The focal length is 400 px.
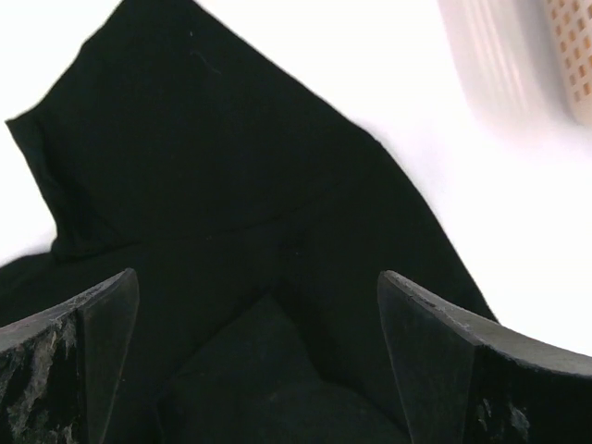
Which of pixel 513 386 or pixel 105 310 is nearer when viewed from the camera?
pixel 513 386

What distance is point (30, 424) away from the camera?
7.5 cm

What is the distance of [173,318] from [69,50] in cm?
21.1

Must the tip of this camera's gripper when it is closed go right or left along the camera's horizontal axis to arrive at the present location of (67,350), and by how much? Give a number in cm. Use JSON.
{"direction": "left", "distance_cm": 3.9}

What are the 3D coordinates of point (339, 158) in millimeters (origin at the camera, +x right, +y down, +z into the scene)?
(29, -42, 269)

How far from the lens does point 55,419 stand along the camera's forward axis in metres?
0.084

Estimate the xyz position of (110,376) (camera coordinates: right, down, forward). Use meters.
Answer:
(-0.056, 0.047, 0.116)

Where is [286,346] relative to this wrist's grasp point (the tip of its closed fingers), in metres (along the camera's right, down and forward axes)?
(0.008, 0.060, 0.113)

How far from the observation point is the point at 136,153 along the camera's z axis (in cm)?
27.4

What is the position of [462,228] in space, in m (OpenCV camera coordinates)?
(0.106, 0.004, 0.264)

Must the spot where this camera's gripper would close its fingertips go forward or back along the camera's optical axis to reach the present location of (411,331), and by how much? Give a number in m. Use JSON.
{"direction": "back", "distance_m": 0.031}

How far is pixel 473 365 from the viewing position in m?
0.084

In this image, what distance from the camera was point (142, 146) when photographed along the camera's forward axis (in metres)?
0.274

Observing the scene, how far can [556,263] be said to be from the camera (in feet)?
0.854

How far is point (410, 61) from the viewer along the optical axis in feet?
0.904

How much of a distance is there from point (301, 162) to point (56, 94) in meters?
0.186

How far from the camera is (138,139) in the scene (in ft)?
0.902

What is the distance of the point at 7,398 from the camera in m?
0.068

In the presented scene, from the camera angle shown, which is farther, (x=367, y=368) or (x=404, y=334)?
(x=367, y=368)

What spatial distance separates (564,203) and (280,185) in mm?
181

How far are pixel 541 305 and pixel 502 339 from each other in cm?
20.5

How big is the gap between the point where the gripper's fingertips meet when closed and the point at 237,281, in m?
0.121

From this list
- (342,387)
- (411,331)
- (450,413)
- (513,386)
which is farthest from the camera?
(342,387)

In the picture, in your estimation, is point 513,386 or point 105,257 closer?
point 513,386

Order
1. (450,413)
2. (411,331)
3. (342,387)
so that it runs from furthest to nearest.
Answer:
(342,387) → (411,331) → (450,413)

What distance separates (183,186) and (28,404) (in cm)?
20.8

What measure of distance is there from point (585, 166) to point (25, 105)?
388 millimetres
